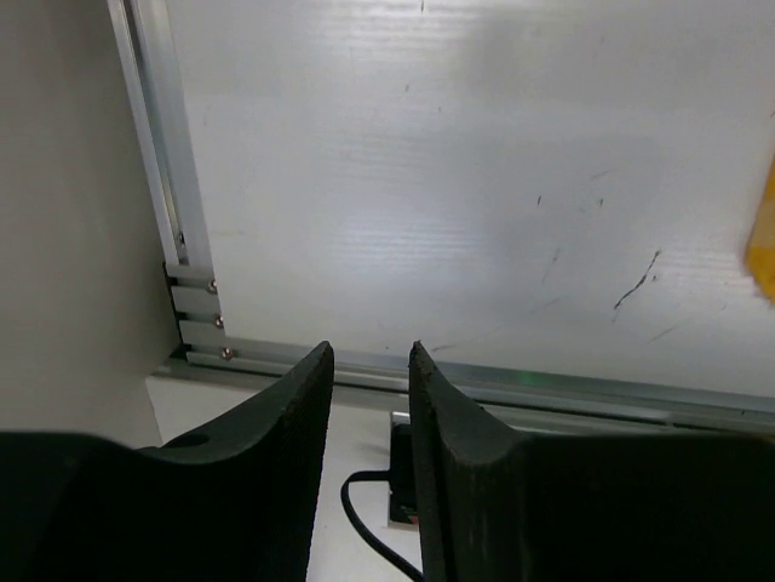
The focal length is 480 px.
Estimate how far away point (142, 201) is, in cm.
31.7
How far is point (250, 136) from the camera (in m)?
0.274
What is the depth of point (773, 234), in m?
0.236
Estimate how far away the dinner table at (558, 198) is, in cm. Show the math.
Actual size ≈ 31.0 cm
Edges: (202, 198), (758, 198)
Size in pixels = 758 - 202 = 556 px
Distance from the camera = focal length · actual size / size in pixels = 480 · 31.0 / 556 = 26.8 cm
